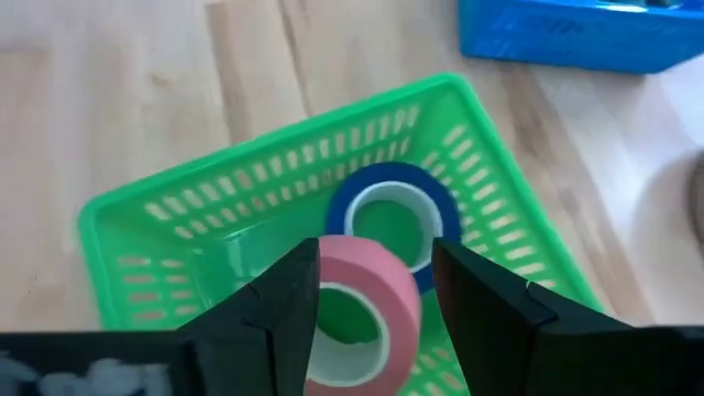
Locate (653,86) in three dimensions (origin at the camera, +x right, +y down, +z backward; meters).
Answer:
(0.187, -0.068, -0.219)

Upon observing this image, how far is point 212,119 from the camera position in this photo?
0.637ft

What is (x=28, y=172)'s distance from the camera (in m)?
0.179

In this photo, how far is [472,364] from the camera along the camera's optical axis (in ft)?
0.292

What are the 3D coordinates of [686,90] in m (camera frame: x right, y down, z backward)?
(0.208, -0.065, -0.220)

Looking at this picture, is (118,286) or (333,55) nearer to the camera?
(118,286)

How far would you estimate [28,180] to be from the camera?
0.177 metres

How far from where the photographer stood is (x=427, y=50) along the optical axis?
217mm

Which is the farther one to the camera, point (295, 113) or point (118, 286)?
point (295, 113)

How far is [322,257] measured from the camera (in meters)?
0.122

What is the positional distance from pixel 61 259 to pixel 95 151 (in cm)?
5.6

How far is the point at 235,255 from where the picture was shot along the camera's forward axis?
6.80 inches

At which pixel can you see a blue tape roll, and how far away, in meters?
[391, 209], 0.182 meters

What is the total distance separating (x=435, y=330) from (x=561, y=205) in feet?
0.321

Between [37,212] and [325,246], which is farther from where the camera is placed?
[37,212]

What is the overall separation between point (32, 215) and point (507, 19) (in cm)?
25.0

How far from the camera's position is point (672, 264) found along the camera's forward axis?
18.7 cm

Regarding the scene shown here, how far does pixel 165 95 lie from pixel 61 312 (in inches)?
4.63
